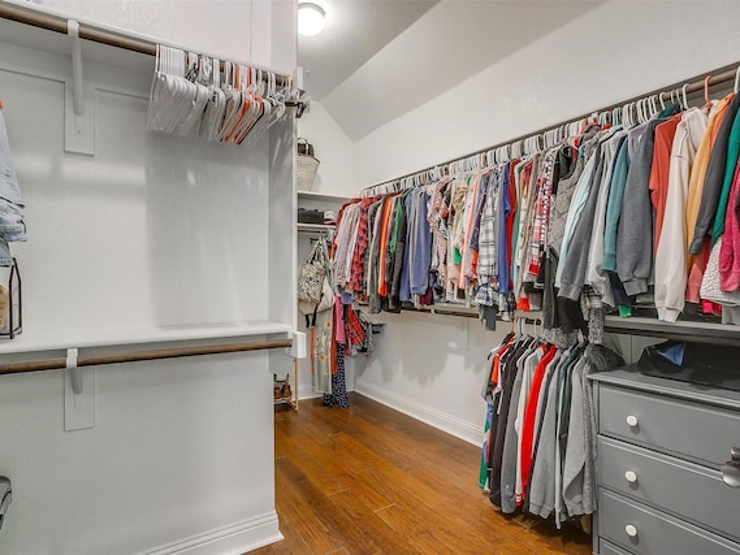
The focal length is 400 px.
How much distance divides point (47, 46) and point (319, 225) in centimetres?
225

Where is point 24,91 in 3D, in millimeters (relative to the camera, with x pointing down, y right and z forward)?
(-627, -1168, 1335)

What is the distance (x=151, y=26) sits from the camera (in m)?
1.54

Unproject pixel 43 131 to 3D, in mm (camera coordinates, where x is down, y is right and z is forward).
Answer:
(-502, -1128, 1366)

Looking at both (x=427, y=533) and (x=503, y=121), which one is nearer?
(x=427, y=533)

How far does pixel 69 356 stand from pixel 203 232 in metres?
0.67

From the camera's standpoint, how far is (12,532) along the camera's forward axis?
1280 mm

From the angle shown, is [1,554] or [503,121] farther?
[503,121]

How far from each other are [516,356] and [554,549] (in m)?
0.82

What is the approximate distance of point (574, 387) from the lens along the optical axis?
1705 millimetres

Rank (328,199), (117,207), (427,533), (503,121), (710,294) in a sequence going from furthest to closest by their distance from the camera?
(328,199) > (503,121) > (427,533) > (117,207) > (710,294)

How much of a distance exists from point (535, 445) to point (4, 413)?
2.03 m

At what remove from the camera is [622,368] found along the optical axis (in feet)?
5.57

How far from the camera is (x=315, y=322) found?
3.54 meters

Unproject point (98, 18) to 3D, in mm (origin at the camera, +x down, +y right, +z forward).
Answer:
(-950, -999, 1456)

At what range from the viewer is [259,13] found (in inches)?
68.7

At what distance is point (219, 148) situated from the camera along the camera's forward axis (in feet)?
5.54

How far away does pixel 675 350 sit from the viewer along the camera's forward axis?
1.60 metres

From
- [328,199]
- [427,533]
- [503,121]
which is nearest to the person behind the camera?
[427,533]

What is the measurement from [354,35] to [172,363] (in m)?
2.42

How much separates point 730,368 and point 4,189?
2399mm

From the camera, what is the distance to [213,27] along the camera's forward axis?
1.66m

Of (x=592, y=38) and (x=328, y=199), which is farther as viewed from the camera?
(x=328, y=199)
